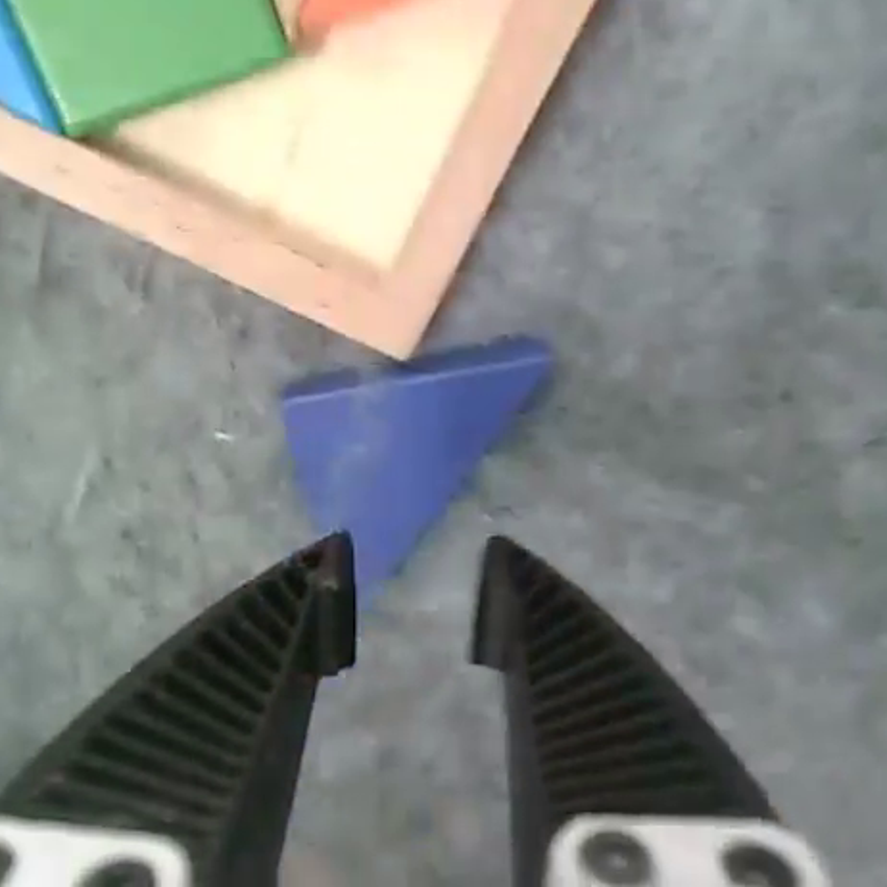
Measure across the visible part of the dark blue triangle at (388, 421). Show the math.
Physical span ≈ 3.1 cm
Endpoints: (328, 372), (463, 482)
Apparent span = √((463 − 328)² + (482 − 372)²) = 174 px
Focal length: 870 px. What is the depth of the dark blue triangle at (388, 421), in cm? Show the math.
Distance from the camera = focal length × physical span / apparent span = 870 × 3.1 / 174 = 15.5 cm
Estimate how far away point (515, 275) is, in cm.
15.0
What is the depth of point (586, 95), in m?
0.14
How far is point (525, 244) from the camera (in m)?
0.15
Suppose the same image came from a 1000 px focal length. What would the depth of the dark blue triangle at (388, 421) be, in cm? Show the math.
Distance from the camera = focal length × physical span / apparent span = 1000 × 3.1 / 174 = 17.8 cm
